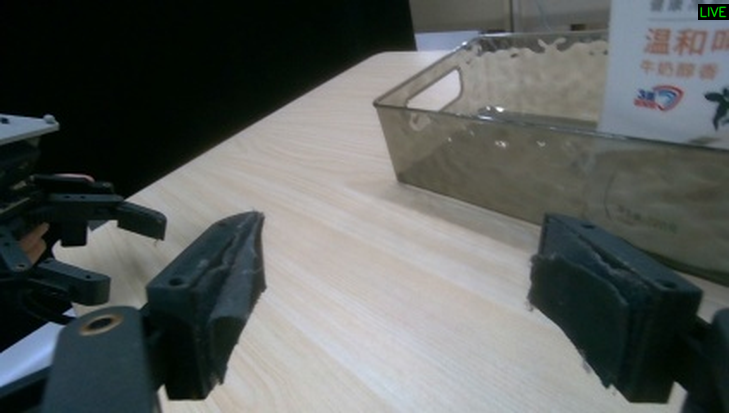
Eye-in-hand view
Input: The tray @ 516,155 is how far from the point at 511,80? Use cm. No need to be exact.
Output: Just about 18 centimeters.
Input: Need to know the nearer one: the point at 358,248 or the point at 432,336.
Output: The point at 432,336 is nearer.
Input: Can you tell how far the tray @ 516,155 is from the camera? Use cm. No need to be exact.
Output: Looks like 23 centimeters.
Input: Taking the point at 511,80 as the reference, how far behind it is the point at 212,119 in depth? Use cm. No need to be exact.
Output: by 91 centimeters
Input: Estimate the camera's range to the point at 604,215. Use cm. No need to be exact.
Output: 21 centimeters from the camera.
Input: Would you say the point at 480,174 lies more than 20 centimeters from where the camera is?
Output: Yes.
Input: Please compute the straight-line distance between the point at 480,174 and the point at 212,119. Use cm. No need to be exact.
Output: Around 122 centimeters.
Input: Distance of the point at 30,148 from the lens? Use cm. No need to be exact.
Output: I'd estimate 27 centimeters.
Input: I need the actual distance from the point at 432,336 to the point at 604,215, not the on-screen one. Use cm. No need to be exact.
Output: About 12 centimeters apart.
